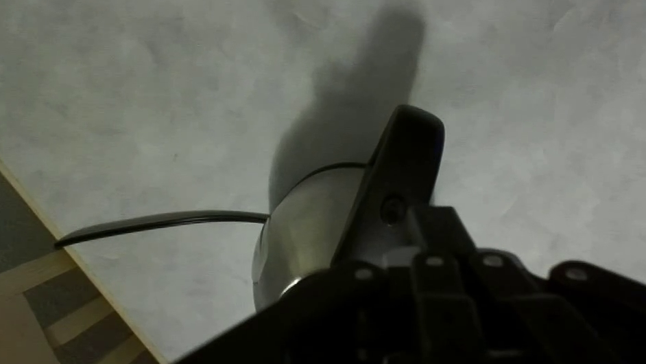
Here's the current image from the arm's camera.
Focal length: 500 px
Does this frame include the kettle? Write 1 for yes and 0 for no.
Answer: 1
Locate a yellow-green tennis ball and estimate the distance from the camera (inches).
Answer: no yellow-green tennis ball in view
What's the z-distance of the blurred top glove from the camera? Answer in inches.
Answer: blurred top glove not found
